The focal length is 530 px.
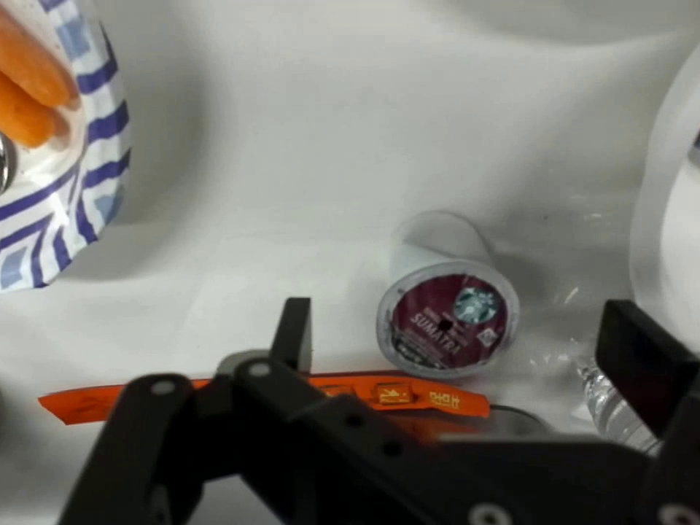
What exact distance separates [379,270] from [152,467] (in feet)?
0.466

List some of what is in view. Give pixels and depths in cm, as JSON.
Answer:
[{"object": "coffee pod", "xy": [448, 317], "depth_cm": 17.4}, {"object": "orange strip", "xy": [405, 390], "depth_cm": 24.5}]

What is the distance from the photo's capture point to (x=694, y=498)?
7.2 centimetres

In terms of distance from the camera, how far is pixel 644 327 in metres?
0.138

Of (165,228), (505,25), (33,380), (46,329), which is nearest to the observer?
(505,25)

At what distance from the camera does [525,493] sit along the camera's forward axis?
8.3 cm

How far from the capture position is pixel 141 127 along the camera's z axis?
187 mm

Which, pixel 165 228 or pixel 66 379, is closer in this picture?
pixel 165 228

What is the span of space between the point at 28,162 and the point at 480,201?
0.543ft

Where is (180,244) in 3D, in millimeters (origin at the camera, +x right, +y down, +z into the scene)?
(-68, -7, 215)

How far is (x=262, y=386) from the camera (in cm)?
11.1

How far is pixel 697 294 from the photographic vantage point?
20.6 centimetres

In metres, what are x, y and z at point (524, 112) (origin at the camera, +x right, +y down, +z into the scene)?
(0.058, -0.049, 0.176)

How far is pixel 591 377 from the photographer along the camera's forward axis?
230 millimetres

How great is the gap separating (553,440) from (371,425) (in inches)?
1.38

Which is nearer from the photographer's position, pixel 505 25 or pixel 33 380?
pixel 505 25

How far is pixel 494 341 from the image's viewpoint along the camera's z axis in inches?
7.03

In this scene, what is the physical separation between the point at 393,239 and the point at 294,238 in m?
0.039
